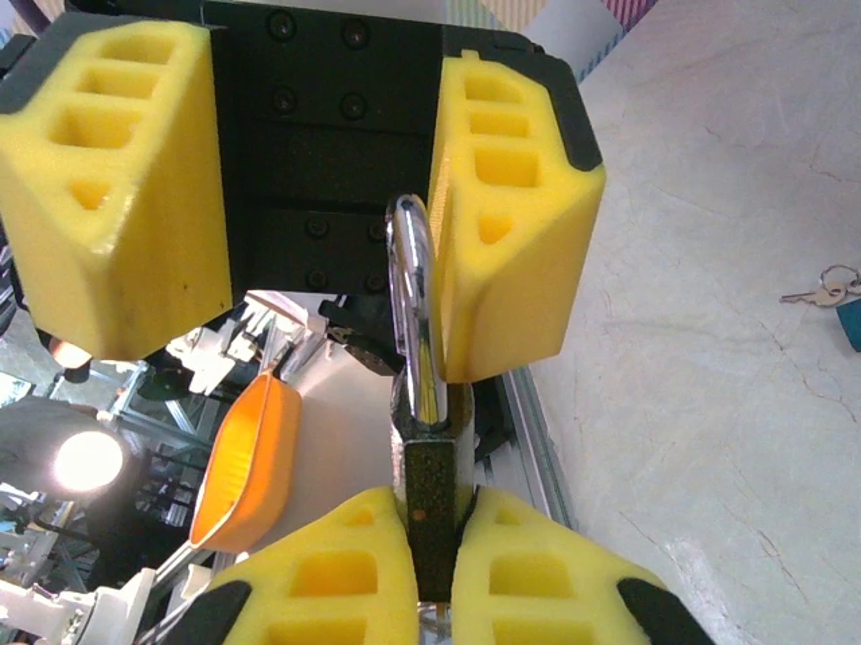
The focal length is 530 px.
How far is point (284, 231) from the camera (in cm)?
13.7
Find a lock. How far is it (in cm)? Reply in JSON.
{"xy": [431, 500], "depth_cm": 7.6}
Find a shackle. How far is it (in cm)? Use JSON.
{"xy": [410, 309], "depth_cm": 6.9}
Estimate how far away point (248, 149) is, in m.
0.13
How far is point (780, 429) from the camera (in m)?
0.26
